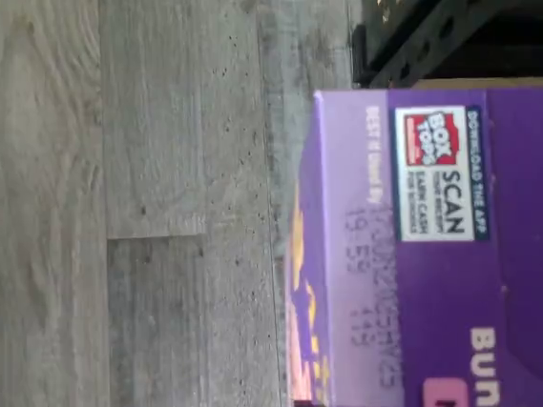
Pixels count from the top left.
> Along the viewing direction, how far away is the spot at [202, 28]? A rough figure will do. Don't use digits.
Five hundred twenty-five millimetres
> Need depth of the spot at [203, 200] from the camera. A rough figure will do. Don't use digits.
Five hundred seven millimetres
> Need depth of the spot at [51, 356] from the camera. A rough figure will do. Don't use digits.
Four hundred seventy-eight millimetres
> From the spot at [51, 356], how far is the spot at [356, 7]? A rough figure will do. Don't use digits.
Four hundred thirteen millimetres
